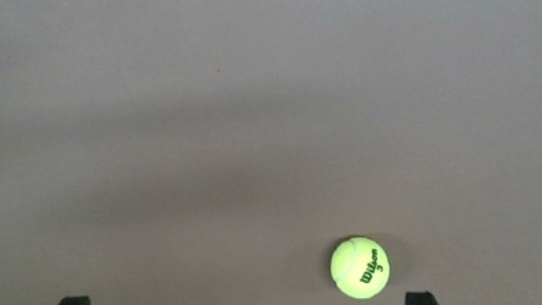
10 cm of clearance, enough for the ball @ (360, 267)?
yep
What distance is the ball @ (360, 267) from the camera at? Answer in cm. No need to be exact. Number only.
60
